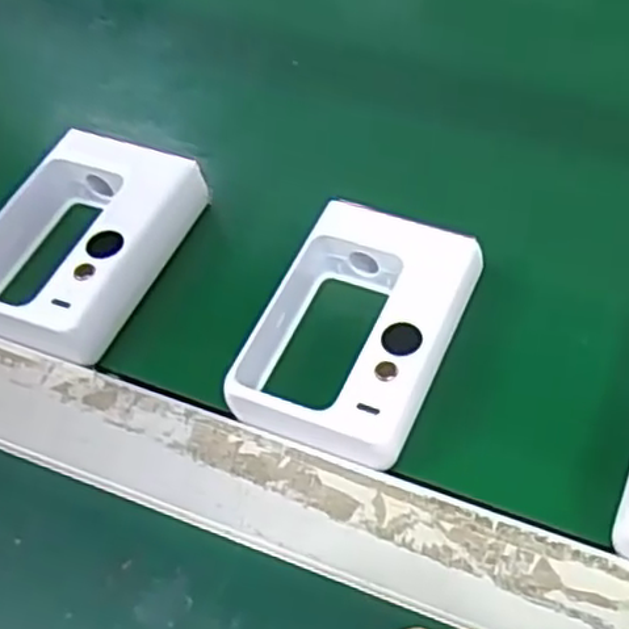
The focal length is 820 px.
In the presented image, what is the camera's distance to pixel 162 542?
0.898 feet

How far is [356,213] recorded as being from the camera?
0.324 meters

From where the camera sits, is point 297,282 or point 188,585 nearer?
point 188,585

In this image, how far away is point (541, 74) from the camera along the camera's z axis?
0.794 metres

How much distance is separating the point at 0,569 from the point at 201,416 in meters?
0.083

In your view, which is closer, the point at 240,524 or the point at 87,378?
the point at 240,524

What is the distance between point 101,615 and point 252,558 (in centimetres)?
5.1

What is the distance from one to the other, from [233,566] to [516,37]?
65.9 centimetres

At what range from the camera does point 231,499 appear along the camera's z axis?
281 mm

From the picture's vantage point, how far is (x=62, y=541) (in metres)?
0.279

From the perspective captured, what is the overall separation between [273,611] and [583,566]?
0.100 metres

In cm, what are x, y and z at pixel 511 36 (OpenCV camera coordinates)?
(18.5, -25.9, 78.7)

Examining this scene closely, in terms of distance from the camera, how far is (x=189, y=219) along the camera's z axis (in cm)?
35.8

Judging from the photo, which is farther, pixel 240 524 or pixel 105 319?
pixel 105 319

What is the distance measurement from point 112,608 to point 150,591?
13mm

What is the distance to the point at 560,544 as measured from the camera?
0.258 meters

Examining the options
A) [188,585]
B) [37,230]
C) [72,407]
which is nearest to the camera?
[188,585]

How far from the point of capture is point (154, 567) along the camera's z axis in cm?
26.9

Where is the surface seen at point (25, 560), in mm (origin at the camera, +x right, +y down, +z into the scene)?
(-96, 82, 276)

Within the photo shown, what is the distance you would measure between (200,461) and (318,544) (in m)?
0.053

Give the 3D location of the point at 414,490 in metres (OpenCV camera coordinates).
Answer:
(0.034, 0.060, 0.276)

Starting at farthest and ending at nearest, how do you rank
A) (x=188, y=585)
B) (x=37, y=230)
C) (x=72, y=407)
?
(x=37, y=230) > (x=72, y=407) > (x=188, y=585)

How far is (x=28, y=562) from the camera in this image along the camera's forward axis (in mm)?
275
